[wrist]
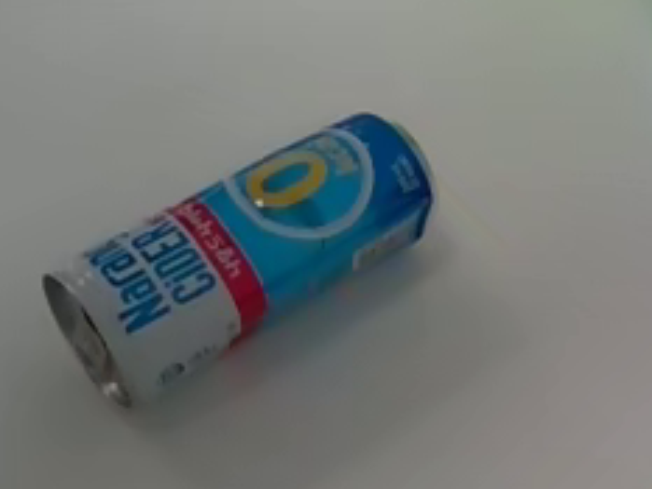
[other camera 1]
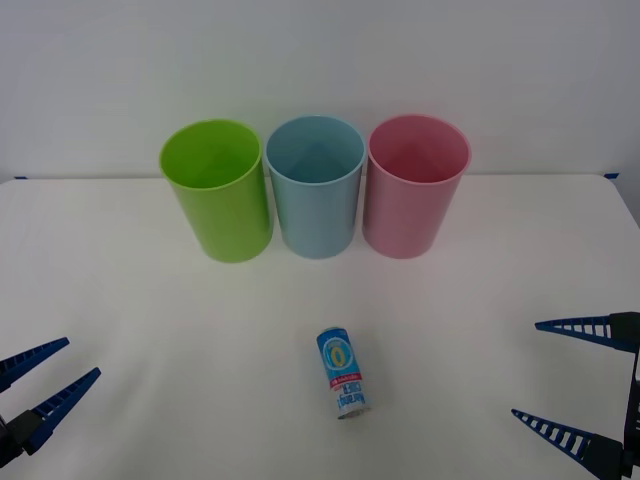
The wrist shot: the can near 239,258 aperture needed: 49 mm.
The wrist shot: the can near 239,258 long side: 138 mm.
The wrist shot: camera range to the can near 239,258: 360 mm.
